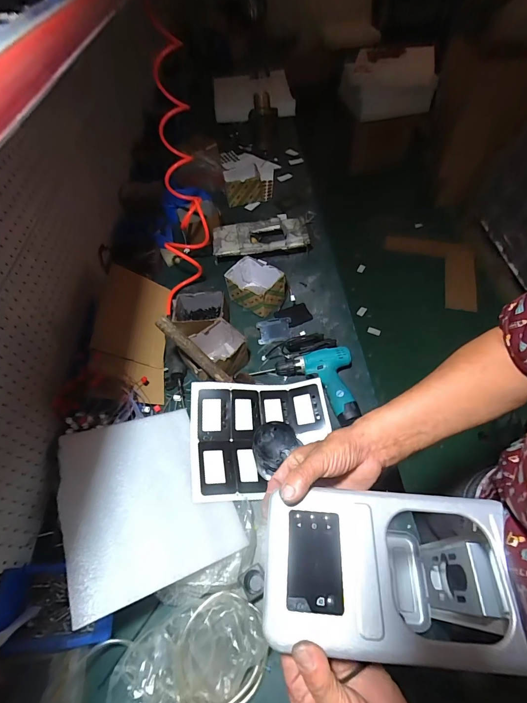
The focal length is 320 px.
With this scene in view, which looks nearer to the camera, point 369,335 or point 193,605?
point 193,605

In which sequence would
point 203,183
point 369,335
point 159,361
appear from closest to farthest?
point 159,361, point 203,183, point 369,335

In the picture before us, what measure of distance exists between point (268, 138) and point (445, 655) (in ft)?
5.418

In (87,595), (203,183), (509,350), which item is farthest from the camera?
(203,183)

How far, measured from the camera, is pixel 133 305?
0.948 metres

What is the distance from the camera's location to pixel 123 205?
1.188m

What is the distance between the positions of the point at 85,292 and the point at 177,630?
795 millimetres

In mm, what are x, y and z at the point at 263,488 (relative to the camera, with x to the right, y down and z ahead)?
(1, 285, 660)

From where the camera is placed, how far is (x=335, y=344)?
80.6 cm

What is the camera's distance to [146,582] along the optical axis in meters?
0.489

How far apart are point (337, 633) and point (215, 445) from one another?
43.8cm

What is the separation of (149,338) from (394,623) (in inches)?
35.21

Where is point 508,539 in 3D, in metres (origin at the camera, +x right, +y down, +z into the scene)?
(0.236, 0.181, 0.304)

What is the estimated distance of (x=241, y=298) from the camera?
92.2cm

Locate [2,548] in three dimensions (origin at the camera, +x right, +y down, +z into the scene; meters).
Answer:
(-0.451, 0.340, 0.549)

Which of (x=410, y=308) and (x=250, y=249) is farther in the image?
(x=410, y=308)

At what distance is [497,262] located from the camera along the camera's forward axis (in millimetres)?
1902

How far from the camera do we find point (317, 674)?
255 millimetres

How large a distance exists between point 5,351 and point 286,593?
636 millimetres

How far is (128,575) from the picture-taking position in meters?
0.487

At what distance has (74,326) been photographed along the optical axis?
82.1 cm

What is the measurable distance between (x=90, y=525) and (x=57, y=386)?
1.167 feet

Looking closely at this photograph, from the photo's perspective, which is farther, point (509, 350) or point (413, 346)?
point (413, 346)
